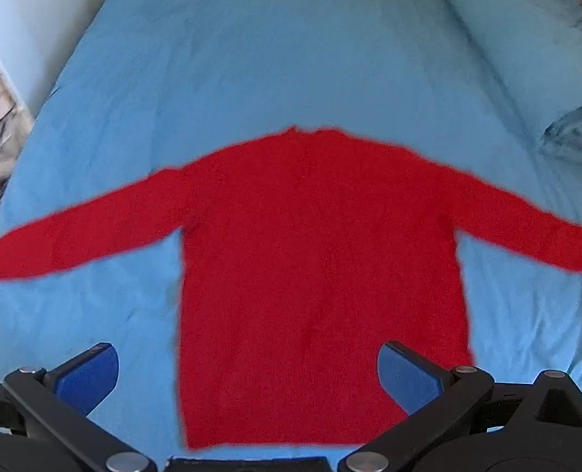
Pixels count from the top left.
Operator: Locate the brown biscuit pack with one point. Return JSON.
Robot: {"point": null}
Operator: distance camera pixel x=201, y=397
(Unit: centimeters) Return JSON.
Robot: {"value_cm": 50.8}
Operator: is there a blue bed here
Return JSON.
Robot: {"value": true}
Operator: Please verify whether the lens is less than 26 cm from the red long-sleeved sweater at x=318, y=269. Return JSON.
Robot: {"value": false}
